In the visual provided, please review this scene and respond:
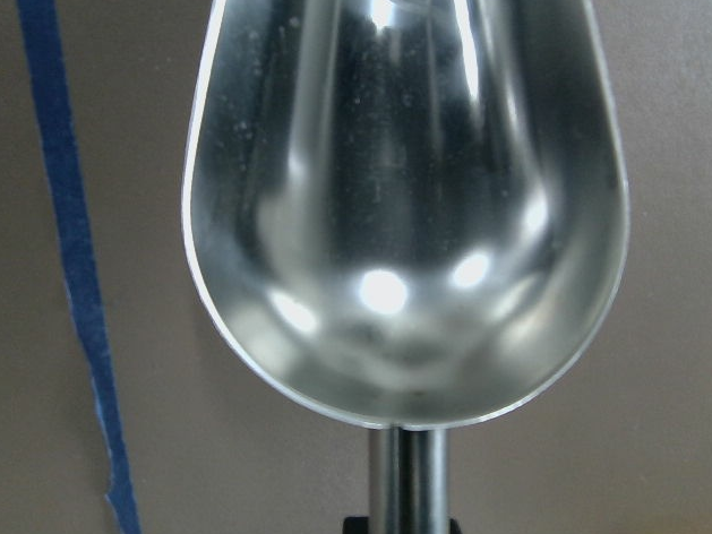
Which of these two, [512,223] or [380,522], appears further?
[512,223]

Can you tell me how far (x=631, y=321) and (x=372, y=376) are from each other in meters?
0.140

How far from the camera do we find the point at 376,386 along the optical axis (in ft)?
0.405

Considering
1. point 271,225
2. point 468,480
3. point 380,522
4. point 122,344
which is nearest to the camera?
point 380,522

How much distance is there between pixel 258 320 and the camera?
0.132 metres

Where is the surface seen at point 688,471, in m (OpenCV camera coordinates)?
(0.157, 0.096, 0.245)

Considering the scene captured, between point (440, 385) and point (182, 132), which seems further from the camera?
point (182, 132)

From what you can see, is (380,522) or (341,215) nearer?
(380,522)

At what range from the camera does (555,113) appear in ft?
0.514

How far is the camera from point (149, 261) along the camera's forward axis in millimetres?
170

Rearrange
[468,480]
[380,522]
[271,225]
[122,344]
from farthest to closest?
[468,480], [122,344], [271,225], [380,522]

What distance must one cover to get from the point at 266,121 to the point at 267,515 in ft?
0.496

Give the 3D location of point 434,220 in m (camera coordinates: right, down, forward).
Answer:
(0.022, -0.013, 0.145)

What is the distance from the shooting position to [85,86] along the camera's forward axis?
0.499 ft

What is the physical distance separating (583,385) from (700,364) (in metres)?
0.057

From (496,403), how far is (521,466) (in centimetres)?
11.7

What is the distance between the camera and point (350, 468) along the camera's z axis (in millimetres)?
207

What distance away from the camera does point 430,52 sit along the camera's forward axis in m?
0.151

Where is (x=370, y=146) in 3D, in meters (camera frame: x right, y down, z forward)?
(0.004, -0.034, 0.148)

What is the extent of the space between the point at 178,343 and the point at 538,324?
4.60 inches

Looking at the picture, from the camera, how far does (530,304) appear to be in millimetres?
141

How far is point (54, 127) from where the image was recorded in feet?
0.503

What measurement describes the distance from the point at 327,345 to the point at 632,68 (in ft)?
0.482
